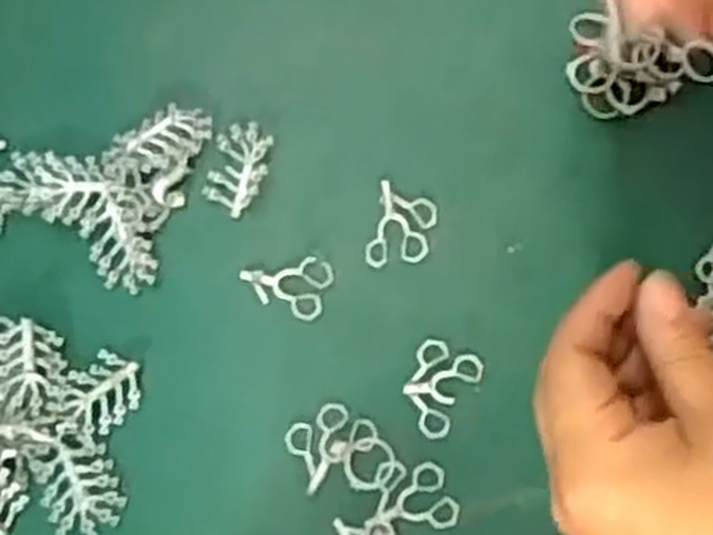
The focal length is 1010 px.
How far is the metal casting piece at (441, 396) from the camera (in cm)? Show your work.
Endpoints: (466, 352), (429, 440)
Physical size: about 3.7 cm
Size in the image = sqrt((466 - 429)^2 + (440 - 352)^2) = 95 px
Distance from the camera = focal length * physical size / size in the image = 1010 * 3.7 / 95 = 39.3 cm
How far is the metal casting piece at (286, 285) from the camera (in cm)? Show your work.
Endpoints: (238, 278), (334, 278)
Physical size: about 3.9 cm
Size in the image = 334 - 238 = 96 px
Distance from the camera = focal length * physical size / size in the image = 1010 * 3.9 / 96 = 41.0 cm
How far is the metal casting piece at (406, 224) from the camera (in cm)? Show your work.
Endpoints: (391, 182), (371, 268)
Physical size: about 3.6 cm
Size in the image = sqrt((391 - 371)^2 + (268 - 182)^2) = 88 px
Distance from the camera = focal length * physical size / size in the image = 1010 * 3.6 / 88 = 41.3 cm
